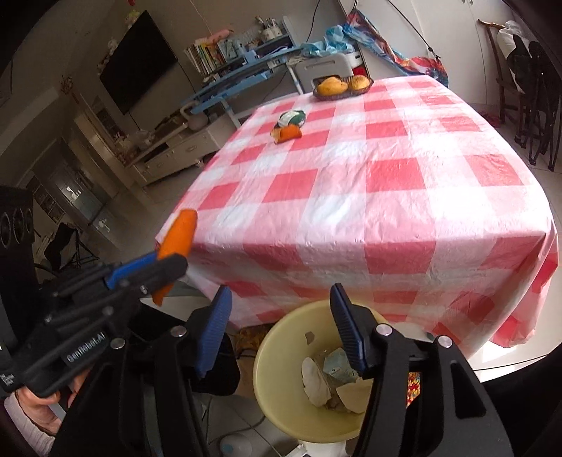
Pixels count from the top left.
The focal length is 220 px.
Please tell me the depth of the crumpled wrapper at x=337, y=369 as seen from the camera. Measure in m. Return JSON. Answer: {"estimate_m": 0.343}
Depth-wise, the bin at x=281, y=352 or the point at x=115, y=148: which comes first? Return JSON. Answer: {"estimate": "bin at x=281, y=352"}
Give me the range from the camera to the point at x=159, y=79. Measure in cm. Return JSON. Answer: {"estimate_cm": 143.9}
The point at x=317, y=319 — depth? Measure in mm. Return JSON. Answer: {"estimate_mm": 342}
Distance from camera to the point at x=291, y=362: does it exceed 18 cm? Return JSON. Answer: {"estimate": true}
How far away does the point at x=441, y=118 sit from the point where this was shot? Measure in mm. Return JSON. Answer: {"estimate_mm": 205}
